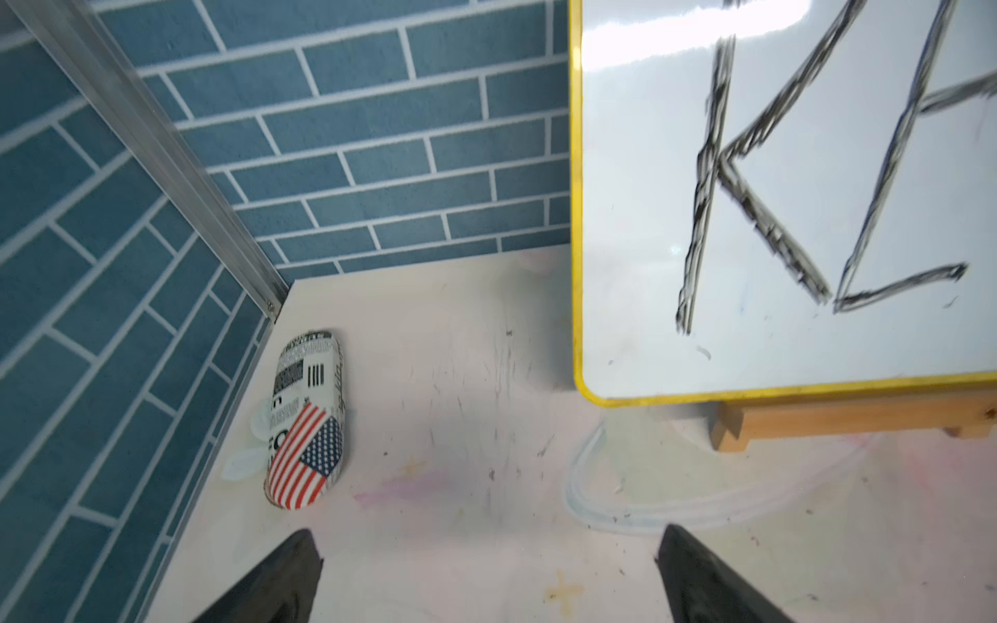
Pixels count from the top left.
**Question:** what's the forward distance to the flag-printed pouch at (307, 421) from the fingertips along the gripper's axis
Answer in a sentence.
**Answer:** The forward distance from the fingertips along the approach axis to the flag-printed pouch at (307, 421) is 0.16 m.

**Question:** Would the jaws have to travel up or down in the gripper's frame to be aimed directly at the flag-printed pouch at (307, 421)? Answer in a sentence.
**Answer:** To aim directly at the flag-printed pouch at (307, 421), the end effector must shift, in its own frame, down.

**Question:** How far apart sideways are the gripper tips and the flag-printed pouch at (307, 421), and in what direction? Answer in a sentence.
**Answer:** Measured left/right from the fingertips, the flag-printed pouch at (307, 421) sits 0.14 m left.

